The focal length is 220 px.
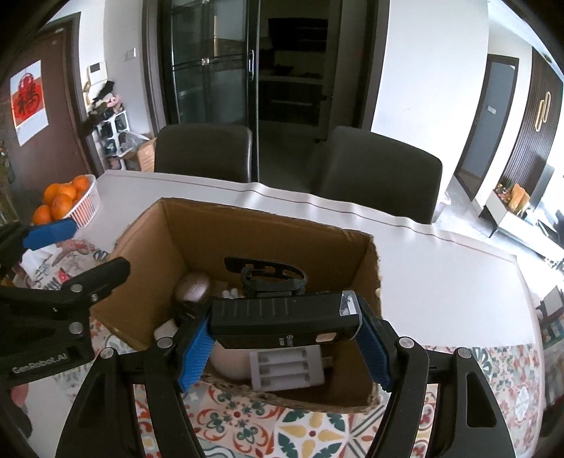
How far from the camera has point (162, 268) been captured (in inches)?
9.77

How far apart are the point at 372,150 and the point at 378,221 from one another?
0.254 m

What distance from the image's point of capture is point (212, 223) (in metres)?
0.225

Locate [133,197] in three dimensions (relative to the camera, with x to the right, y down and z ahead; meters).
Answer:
(-0.413, -0.123, 0.479)

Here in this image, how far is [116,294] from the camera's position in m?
0.165

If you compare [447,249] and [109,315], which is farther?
[447,249]

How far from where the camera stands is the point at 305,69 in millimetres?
1718

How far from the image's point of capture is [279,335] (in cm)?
9.3

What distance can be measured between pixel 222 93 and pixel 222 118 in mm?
199

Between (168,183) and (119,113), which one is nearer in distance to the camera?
(168,183)

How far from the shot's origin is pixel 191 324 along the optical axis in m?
0.088

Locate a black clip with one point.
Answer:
(271, 278)

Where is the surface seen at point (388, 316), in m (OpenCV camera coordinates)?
(0.160, 0.114, 0.295)

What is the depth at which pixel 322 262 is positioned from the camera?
0.226 meters

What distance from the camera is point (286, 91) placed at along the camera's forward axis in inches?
77.73

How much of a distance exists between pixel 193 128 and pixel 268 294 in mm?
613

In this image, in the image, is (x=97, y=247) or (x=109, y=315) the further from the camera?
(x=97, y=247)

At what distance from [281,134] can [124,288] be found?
2606 mm
